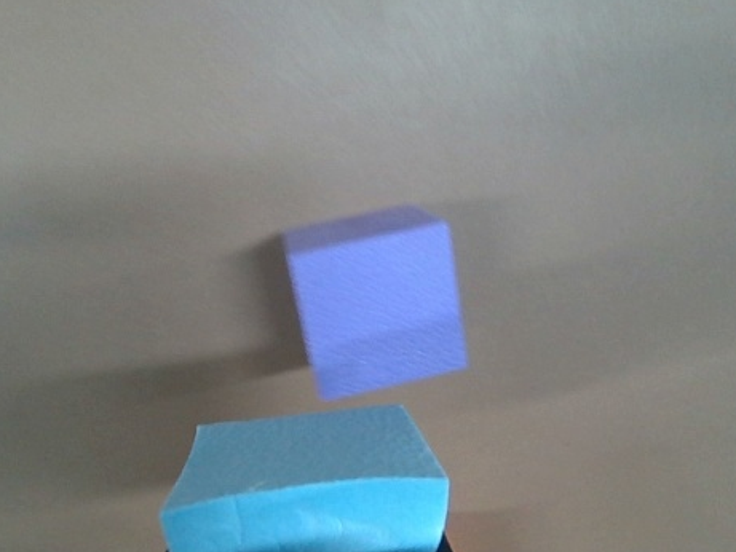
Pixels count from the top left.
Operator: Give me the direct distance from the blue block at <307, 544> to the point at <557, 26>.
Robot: approx. 23.7 centimetres
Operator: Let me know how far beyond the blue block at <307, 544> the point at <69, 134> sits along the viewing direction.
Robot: approx. 11.8 centimetres
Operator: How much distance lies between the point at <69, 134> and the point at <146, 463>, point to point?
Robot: approx. 15.3 centimetres
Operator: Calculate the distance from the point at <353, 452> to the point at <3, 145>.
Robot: approx. 19.6 centimetres
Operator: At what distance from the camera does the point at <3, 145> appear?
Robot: approx. 24.7 centimetres
